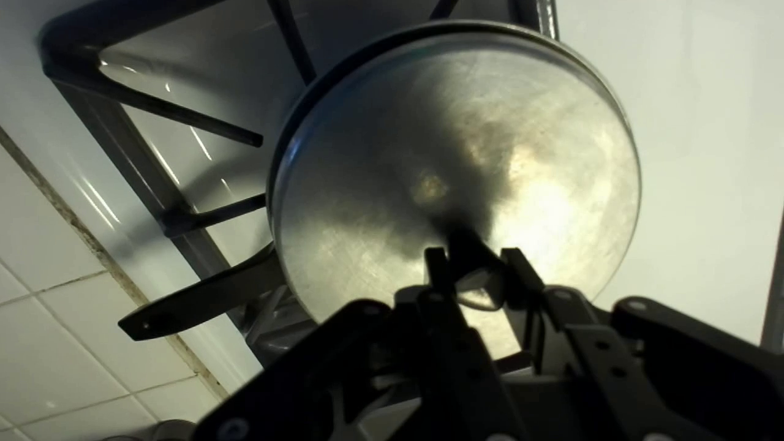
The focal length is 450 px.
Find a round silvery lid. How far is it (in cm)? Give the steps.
Position in the image: (467, 133)
Edges: (275, 180), (635, 150)
Size in the image = √((635 − 275)² + (180 − 150)²) = 361 px
True size ≈ 13.9 cm
Distance from the camera = focal length × true size / size in the image = 450 × 13.9 / 361 = 17.3 cm
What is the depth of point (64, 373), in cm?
35.0
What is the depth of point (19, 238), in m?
0.288
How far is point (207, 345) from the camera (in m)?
0.350
